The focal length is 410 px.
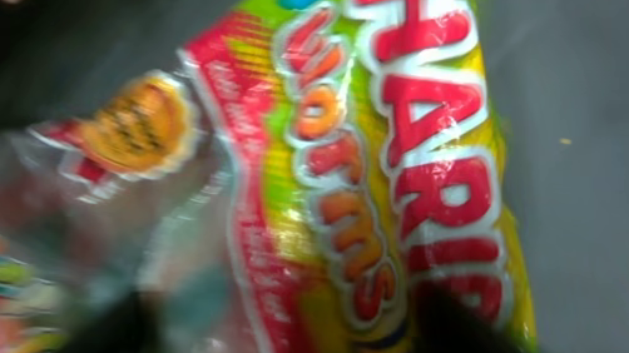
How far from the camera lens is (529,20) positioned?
0.370 ft

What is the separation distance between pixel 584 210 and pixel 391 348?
7.1 centimetres

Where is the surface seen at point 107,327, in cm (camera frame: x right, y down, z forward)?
(-3.6, 2.6, 6.8)

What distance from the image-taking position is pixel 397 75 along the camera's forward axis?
0.253 ft

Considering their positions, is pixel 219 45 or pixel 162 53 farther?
pixel 162 53

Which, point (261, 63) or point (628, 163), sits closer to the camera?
point (261, 63)

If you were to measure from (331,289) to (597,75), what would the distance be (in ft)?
0.31

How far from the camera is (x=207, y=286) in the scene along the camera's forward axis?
80 millimetres

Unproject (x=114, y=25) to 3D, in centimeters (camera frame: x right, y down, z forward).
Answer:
(-5.9, -4.5, 11.5)

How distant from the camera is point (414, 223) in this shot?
0.08 m

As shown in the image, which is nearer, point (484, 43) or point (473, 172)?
point (473, 172)

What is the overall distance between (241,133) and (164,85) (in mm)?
20

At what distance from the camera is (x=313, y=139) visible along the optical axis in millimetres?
77

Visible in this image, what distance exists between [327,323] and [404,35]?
5.8 cm

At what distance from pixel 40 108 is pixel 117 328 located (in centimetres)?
8.0

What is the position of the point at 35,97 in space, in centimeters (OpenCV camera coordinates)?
(-8.3, -2.4, 11.4)

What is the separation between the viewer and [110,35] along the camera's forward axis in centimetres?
11.6

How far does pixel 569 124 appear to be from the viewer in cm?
11.3

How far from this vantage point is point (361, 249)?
0.259 feet

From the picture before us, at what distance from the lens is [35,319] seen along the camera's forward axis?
0.09 m
